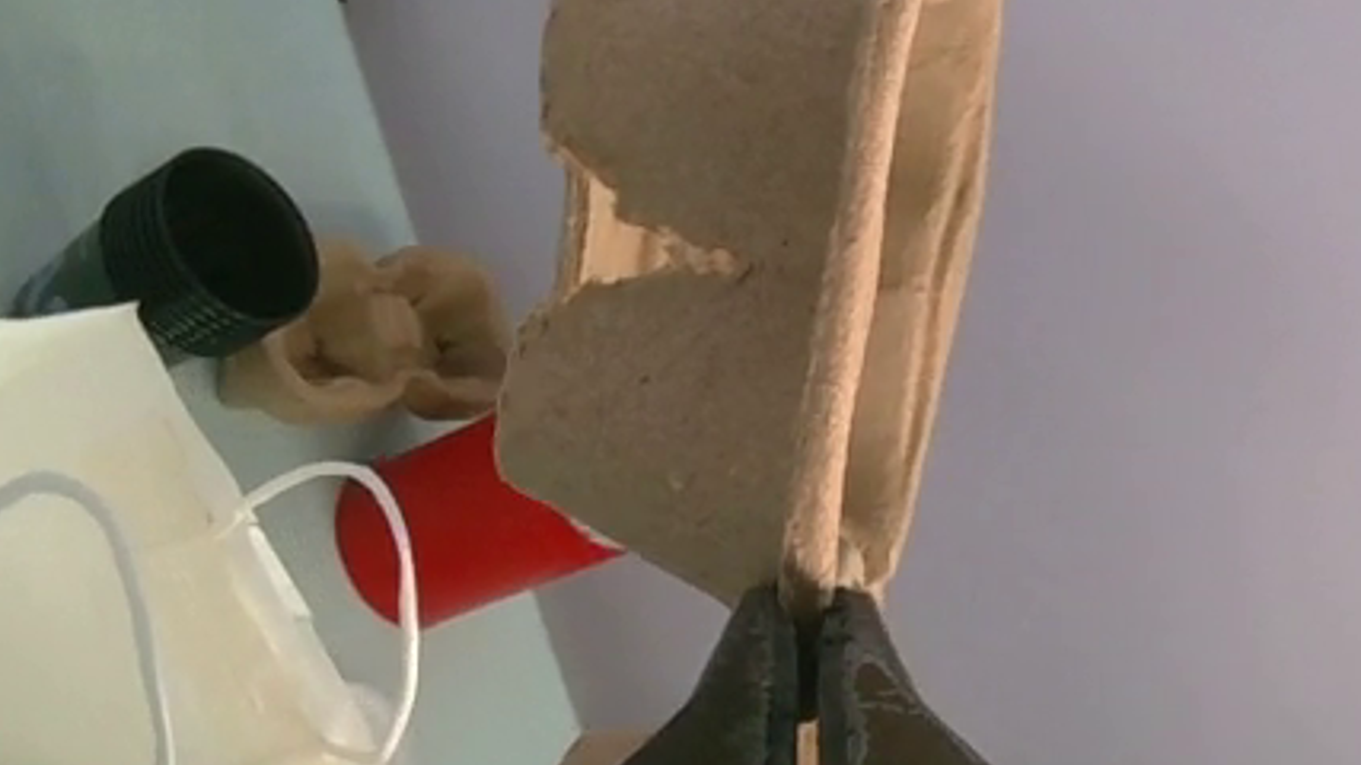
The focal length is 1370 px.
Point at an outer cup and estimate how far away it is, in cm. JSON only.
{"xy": [240, 243], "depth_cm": 67.1}
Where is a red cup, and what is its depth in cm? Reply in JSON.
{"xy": [495, 543], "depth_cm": 77.5}
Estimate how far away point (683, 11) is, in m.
0.16
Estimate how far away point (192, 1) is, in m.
0.86
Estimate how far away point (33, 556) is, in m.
0.41
